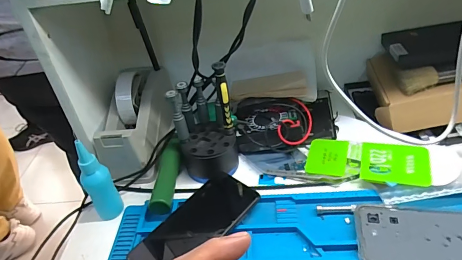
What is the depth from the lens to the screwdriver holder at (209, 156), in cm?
50.1
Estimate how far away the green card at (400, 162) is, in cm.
45.2
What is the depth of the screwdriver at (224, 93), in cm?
45.4
